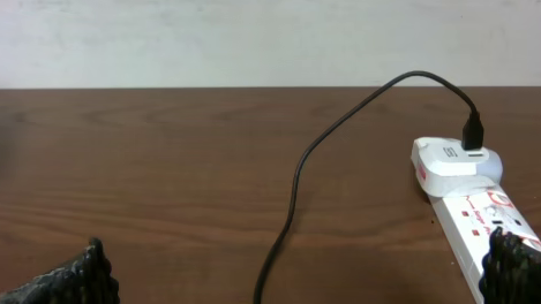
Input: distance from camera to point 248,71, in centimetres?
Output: approximately 60.5 cm
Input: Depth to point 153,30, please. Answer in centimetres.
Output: approximately 58.3 cm
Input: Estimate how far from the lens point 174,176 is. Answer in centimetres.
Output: approximately 41.9 cm
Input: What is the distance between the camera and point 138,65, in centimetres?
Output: approximately 61.7 cm
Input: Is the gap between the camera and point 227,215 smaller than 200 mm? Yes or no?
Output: no
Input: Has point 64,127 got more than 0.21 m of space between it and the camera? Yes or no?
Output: yes
